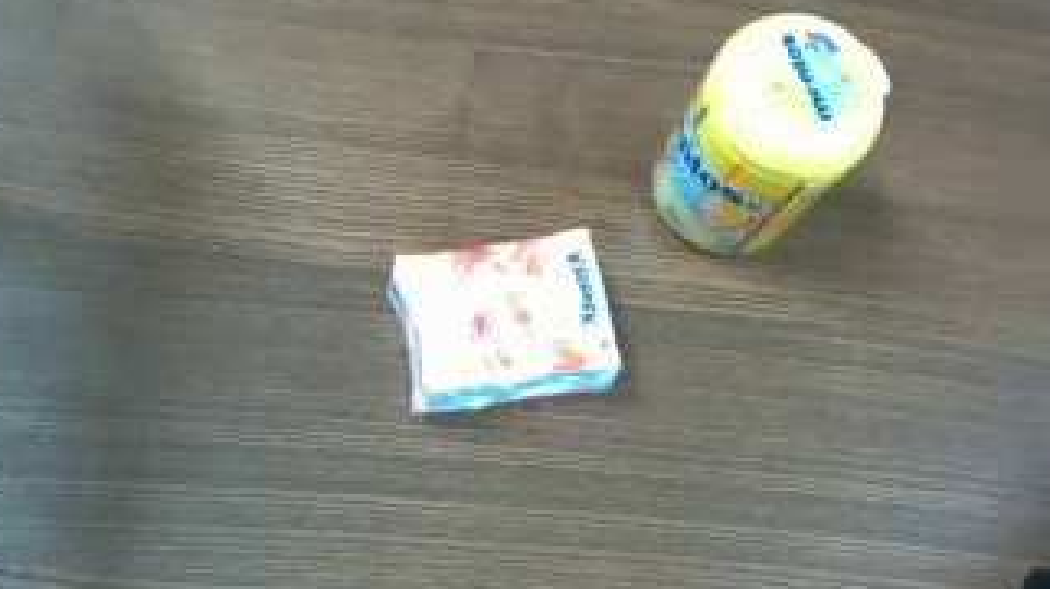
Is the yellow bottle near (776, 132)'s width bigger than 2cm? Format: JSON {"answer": true}
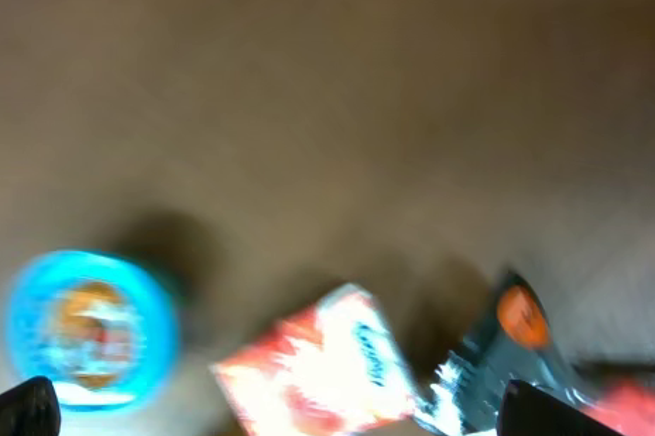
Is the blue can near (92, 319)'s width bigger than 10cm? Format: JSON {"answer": false}
